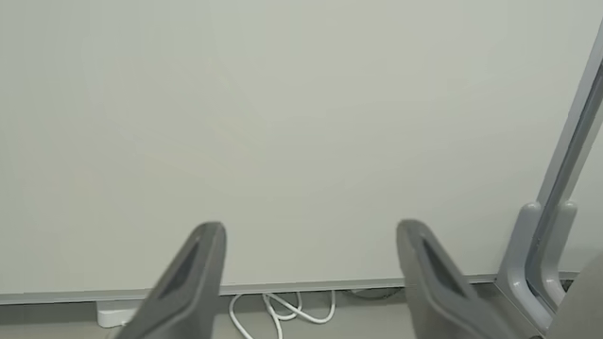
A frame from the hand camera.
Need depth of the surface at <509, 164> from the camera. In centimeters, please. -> 78.3 cm.
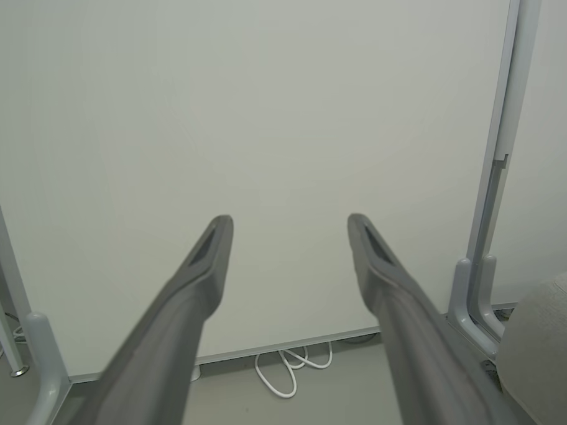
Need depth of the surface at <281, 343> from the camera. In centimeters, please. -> 73.8 cm.
